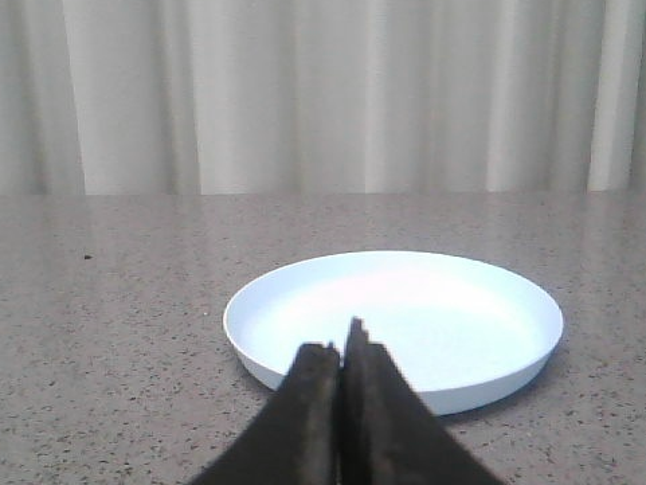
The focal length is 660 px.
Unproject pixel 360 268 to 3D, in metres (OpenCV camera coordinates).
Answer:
(0.026, 0.018, 0.457)

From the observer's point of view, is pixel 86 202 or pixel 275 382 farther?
pixel 86 202

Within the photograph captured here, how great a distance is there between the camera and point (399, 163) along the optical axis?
70.7cm

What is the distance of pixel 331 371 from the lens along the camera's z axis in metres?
0.105

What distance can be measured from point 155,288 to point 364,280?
148 millimetres

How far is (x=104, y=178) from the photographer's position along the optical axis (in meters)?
0.733

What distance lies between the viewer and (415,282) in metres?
0.446

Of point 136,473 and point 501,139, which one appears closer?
point 136,473

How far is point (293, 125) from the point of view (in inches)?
28.11

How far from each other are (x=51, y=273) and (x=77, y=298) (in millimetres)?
66

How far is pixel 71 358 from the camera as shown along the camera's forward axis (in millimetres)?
374

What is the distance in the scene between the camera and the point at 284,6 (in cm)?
67.4

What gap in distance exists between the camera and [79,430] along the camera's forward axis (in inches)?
12.03

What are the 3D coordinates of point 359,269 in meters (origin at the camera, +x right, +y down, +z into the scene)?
(0.025, 0.019, 0.456)

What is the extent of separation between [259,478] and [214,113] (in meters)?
0.659

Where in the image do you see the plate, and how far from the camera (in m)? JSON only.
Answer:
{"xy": [394, 325], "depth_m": 0.395}

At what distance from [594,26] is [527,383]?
1.538 ft

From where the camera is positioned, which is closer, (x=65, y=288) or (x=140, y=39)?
(x=65, y=288)
